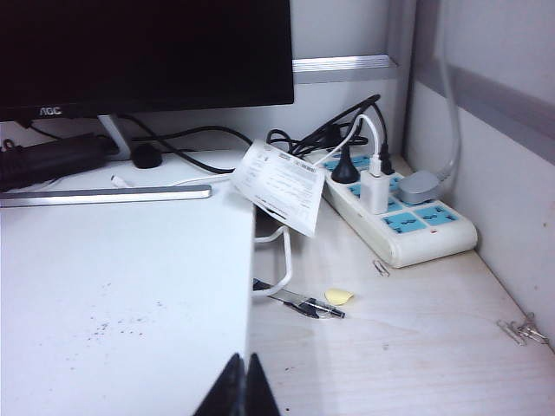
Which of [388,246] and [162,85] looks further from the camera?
[162,85]

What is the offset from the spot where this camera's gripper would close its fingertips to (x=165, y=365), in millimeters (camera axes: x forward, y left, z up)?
(140, 61, -57)

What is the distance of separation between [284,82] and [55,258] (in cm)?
27.9

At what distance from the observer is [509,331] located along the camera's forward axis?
0.319 m

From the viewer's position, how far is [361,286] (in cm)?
37.7

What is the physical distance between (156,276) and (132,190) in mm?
162

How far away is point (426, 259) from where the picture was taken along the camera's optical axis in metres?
0.397

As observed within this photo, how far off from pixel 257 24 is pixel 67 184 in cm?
29.7

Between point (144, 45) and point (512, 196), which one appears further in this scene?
point (144, 45)

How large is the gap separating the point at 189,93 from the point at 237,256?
0.660 ft

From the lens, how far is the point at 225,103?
43.4 cm

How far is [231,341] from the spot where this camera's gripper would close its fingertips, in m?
0.162

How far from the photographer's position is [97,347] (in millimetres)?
251

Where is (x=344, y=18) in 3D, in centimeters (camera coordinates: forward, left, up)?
(60.3, -9.5, 28.6)

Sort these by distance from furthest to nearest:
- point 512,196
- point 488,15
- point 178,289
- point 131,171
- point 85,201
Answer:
point 131,171 > point 85,201 > point 488,15 > point 512,196 > point 178,289

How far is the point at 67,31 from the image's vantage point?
39.8 cm

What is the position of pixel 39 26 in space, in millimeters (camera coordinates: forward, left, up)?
(395, 244, 181)

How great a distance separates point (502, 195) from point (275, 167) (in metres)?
0.244

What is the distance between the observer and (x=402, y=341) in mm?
315

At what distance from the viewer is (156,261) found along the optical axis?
33.1 cm

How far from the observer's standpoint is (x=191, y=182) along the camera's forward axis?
18.52 inches

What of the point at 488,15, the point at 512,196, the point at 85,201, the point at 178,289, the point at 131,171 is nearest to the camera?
the point at 178,289

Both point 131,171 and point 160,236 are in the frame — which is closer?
point 160,236

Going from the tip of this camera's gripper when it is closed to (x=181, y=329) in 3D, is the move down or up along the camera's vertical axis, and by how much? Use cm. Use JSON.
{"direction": "down", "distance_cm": 4.4}

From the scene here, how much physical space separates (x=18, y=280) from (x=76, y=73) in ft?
0.735

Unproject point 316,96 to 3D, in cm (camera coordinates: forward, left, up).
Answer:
(61.4, -5.2, 17.1)

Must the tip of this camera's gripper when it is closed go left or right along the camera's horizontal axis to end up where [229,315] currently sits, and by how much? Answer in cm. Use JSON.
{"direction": "left", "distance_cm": 2.7}
